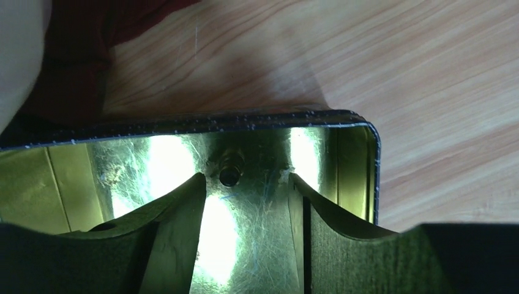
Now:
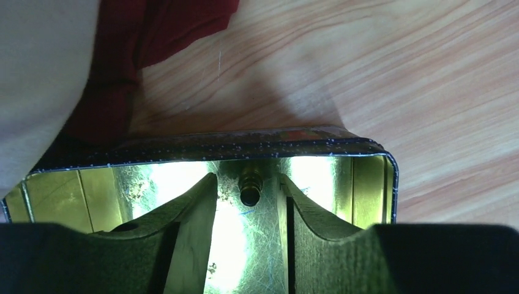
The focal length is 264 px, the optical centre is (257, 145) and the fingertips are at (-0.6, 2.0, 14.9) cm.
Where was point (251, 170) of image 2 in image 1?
[232, 151]
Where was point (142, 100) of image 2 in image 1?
[115, 81]
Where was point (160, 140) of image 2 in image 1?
[134, 120]
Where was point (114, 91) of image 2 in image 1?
[82, 69]
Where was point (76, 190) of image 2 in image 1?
[46, 177]
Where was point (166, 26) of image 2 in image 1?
out of view
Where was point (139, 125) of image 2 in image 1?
[112, 107]
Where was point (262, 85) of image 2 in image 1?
[242, 62]
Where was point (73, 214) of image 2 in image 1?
[43, 202]
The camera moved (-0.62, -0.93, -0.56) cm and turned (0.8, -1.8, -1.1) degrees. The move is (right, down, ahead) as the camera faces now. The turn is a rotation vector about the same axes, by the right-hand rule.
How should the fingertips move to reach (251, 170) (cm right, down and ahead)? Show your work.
Same point in image 1: (232, 151)
Lens distortion: small
Without the rotation = (232, 151) rotated by (-0.8, 1.8, 1.1) degrees = (240, 154)
Disparity in y = 154 - 170 = -16 px
Pixels from centre = 154 - 145 = 9 px
Depth = (focal length * move down - pixels from centre * move ahead) / disparity = (264 * (-0.93) - 9 * (-0.56)) / (-16) = (-245.52 - (-5.04)) / (-16) = -240.48 / (-16) = 15.0 cm
Right of the camera = (x - centre x) * depth / focal length = (251 - 257) * 15.0 / 264 = -0.3 cm
Down from the camera = (y - centre y) * depth / focal length = (170 - 145) * 15.0 / 264 = 1.4 cm
From the fingertips = (right, down, depth) - fingertips = (-0.3, 1.4, 15.0) - (-0.6, 2.0, 14.9) = (0.3, -0.6, 0.1) cm
Between the fingers? maybe
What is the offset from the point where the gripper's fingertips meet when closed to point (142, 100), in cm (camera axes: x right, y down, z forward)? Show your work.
Same point in image 1: (115, 81)
Lens distortion: small
Without the rotation = (115, 81) rotated by (-0.8, 1.8, 1.1) degrees = (127, 83)
Disparity in y = 83 - 100 = -17 px
Pixels from centre = 83 - 145 = -62 px
Depth = (focal length * move down - pixels from centre * move ahead) / disparity = (264 * (-0.93) - (-62) * (-0.56)) / (-17) = (-245.52 - 34.72) / (-17) = -280.24 / (-17) = 16.5 cm
Right of the camera = (x - centre x) * depth / focal length = (142 - 257) * 16.5 / 264 = -7.2 cm
Down from the camera = (y - centre y) * depth / focal length = (100 - 145) * 16.5 / 264 = -2.8 cm
From the fingertips = (right, down, depth) - fingertips = (-7.2, -2.8, 16.5) - (-0.6, 2.0, 14.9) = (-6.6, -4.8, 1.6) cm
Between the fingers? no
